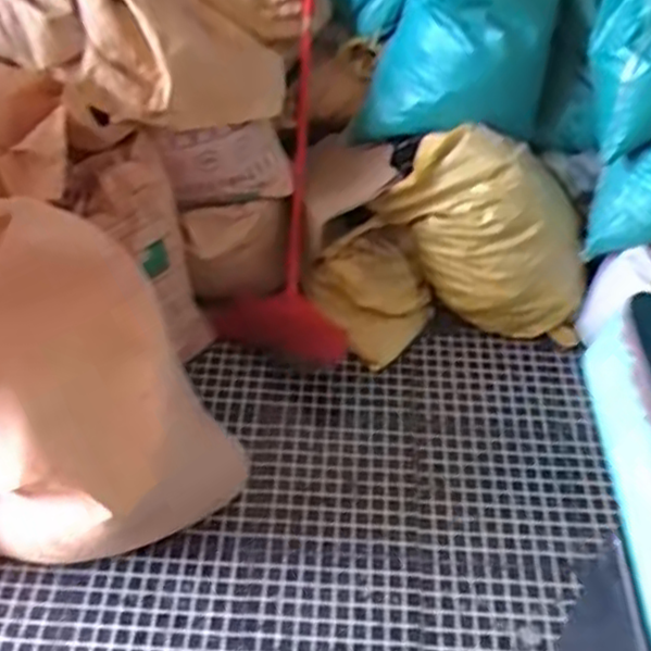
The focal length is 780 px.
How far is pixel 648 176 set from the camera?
1.520m

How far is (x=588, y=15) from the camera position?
61.86 inches

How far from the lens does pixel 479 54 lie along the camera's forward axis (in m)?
1.546

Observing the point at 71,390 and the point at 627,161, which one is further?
the point at 627,161

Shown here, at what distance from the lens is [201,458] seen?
1290 millimetres

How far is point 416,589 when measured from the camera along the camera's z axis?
54.83 inches

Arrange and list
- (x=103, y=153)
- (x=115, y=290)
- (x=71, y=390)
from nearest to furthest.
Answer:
1. (x=71, y=390)
2. (x=115, y=290)
3. (x=103, y=153)

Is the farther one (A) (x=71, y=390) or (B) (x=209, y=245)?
(B) (x=209, y=245)

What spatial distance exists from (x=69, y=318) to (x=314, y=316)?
1.857ft

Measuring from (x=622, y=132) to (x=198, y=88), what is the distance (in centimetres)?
83.0

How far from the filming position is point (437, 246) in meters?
1.625

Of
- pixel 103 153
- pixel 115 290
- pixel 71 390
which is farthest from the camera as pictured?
pixel 103 153

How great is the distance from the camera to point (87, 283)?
1.289 metres

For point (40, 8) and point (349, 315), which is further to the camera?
point (349, 315)

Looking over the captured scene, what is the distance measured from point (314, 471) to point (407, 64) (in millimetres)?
841

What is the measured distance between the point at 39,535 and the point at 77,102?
2.456ft

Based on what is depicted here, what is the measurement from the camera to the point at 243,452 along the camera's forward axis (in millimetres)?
1579

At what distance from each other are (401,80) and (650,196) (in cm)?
54.7

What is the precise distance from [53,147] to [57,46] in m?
0.198

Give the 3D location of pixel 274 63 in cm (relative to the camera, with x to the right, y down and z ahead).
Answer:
(-10.2, -52.0, 151.4)

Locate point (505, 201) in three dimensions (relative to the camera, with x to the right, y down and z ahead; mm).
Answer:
(366, -252, 1565)

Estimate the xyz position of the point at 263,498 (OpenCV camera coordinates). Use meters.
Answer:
(-0.118, 0.327, 1.511)

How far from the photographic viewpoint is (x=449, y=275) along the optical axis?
1.661 meters
